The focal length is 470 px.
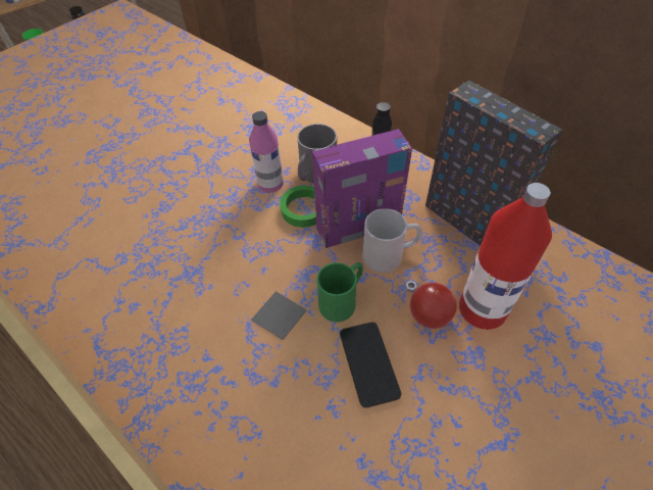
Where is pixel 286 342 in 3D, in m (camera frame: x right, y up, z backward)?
(-0.072, -0.174, -0.847)

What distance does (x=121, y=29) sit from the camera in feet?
5.046

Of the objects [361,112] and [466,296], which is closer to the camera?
[466,296]

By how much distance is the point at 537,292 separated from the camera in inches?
35.36

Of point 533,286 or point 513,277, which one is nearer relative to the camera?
point 513,277

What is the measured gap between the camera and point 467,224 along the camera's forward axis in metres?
0.960

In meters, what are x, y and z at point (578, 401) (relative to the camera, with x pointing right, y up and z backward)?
(0.409, -0.255, -0.771)

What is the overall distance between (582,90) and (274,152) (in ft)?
2.209

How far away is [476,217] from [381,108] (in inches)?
12.50

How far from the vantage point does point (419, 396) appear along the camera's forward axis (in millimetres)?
782

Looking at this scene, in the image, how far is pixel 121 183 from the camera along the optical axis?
1.104 meters

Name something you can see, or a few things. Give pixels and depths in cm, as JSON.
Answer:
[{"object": "phone", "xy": [369, 364], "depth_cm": 80.9}, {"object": "tile", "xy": [279, 314], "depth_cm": 87.8}, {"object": "box", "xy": [486, 157], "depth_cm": 82.6}]

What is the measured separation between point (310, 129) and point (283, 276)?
0.351 metres

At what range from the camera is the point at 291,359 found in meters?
0.826

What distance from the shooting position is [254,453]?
733 millimetres

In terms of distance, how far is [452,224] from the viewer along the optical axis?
3.275 feet

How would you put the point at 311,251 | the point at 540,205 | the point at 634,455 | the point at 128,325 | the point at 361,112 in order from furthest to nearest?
1. the point at 361,112
2. the point at 311,251
3. the point at 128,325
4. the point at 634,455
5. the point at 540,205

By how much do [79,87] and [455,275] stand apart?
1.157m
